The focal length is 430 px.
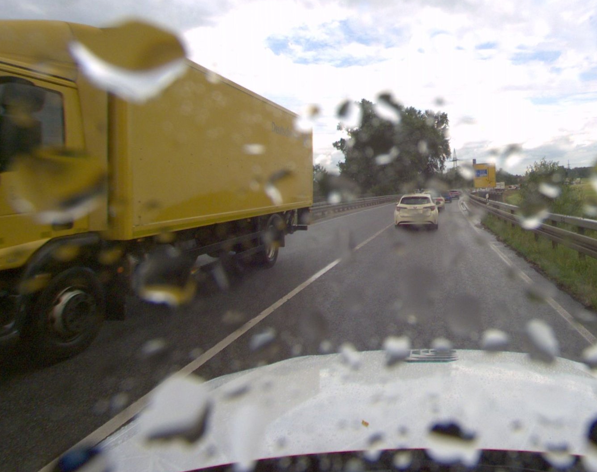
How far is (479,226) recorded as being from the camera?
1692cm

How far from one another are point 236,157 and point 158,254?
2262mm

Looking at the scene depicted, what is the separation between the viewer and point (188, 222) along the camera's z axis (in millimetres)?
6290

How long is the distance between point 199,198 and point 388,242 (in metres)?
7.48

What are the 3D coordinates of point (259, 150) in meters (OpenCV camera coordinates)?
(-0.65, -1.59, 8.43)

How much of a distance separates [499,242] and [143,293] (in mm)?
9568

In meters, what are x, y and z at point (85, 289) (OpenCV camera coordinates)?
(-2.05, 0.50, 5.23)

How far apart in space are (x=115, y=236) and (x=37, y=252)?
0.84 m

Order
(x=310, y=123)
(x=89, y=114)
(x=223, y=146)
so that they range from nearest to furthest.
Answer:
(x=89, y=114) → (x=223, y=146) → (x=310, y=123)

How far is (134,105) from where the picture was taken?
5.64 metres

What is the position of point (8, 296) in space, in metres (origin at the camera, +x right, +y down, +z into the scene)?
(-2.42, 0.48, 4.70)

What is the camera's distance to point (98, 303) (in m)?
5.22

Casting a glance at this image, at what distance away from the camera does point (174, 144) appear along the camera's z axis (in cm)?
598

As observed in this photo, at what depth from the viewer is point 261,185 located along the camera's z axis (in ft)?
28.1

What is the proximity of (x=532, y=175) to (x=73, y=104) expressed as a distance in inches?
725

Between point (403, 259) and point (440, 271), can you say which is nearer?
point (440, 271)

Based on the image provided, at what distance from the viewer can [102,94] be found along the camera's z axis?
5249 mm

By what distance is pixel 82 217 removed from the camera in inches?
198

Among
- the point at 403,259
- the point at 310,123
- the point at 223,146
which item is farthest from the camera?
the point at 310,123

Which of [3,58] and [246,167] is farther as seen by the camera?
[246,167]

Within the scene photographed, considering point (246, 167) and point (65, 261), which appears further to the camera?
point (246, 167)

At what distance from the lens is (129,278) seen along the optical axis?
5.65 m

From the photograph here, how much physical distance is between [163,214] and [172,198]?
22 cm
